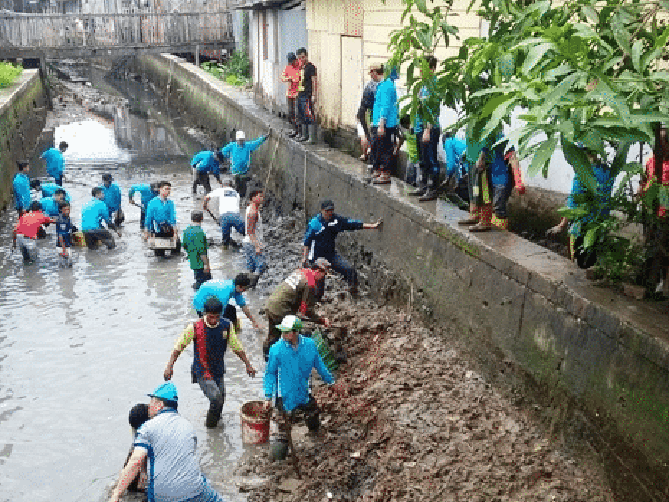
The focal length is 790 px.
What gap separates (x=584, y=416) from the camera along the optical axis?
20.3 feet

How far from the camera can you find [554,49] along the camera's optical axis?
4222 mm

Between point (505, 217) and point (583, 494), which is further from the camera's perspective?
point (505, 217)

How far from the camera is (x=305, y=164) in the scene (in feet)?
47.4

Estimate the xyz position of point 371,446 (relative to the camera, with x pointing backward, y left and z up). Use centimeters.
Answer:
(-721, -34, -178)

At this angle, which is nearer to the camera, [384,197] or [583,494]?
[583,494]

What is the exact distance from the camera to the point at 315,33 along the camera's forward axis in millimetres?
16917

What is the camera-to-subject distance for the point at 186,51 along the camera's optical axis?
2836cm

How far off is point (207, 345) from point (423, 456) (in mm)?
2301

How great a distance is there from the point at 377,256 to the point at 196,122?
1880cm

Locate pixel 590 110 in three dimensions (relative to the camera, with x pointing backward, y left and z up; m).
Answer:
(-3.77, -1.21, 0.66)

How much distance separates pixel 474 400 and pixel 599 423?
1.60 metres

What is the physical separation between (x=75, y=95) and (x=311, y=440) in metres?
31.4

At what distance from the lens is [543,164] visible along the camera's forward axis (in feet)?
11.1

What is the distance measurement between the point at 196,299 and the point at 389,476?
11.3ft

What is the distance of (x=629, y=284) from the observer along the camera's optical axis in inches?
249

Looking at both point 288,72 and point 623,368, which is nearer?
point 623,368

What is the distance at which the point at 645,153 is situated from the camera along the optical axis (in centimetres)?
770

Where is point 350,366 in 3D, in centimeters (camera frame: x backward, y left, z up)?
(-911, -18, -132)

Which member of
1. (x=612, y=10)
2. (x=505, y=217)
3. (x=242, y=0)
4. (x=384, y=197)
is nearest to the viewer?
(x=612, y=10)

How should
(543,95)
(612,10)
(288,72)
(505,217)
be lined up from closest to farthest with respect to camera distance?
(543,95), (612,10), (505,217), (288,72)

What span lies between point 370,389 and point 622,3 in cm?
436

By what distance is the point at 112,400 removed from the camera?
28.7 feet
